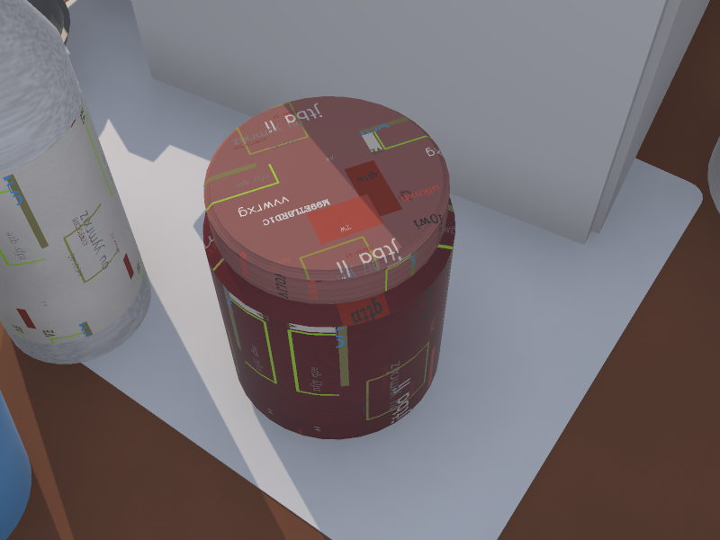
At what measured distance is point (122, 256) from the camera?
0.981 ft

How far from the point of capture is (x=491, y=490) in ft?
0.94

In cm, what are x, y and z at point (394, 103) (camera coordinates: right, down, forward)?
(1.4, -6.8, 34.2)

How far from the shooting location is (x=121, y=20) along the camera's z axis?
43.9 centimetres

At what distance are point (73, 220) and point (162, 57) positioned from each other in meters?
0.15

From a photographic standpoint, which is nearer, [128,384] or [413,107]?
[128,384]

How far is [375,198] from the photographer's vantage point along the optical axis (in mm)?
235

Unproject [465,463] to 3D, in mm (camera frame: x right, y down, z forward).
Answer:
(37, 67, 292)

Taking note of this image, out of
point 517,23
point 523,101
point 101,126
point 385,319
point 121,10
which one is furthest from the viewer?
point 121,10

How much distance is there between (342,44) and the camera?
0.33m

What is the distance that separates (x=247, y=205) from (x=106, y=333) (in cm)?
10.8

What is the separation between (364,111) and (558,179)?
0.11m

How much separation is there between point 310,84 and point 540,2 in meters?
0.12

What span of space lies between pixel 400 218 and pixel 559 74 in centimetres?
10.0

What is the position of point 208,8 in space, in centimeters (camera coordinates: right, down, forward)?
(-6.4, -11.0, 35.5)

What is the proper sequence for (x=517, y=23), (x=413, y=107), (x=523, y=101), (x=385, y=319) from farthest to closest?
1. (x=413, y=107)
2. (x=523, y=101)
3. (x=517, y=23)
4. (x=385, y=319)

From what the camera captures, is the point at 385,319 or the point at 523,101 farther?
the point at 523,101

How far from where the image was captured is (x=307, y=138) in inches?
9.81

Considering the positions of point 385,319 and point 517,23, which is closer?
point 385,319

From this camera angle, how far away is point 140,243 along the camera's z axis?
13.84 inches

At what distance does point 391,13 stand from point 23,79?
138 mm

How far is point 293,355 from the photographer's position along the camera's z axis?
0.25 metres

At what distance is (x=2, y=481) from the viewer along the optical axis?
0.26 m
